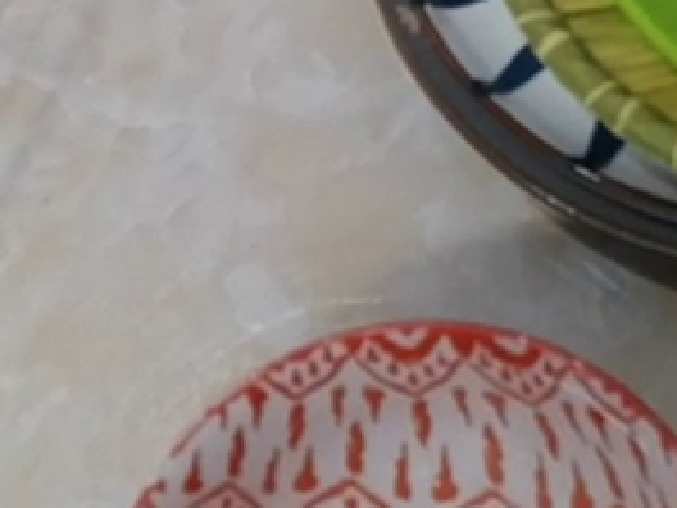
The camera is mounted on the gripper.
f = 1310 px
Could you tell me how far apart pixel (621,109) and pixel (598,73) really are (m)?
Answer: 0.010 metres
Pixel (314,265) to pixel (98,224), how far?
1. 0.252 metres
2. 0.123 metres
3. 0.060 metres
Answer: 3
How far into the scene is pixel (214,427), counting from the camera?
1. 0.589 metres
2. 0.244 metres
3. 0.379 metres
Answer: 2
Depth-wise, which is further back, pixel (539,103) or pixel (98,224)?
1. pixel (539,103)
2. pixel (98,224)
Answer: 2
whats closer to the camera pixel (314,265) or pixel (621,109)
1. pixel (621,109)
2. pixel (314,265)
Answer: 1
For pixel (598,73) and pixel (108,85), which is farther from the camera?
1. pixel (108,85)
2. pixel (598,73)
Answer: 1
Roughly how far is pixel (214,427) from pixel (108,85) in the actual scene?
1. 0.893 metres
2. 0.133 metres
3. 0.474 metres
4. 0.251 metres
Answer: 2
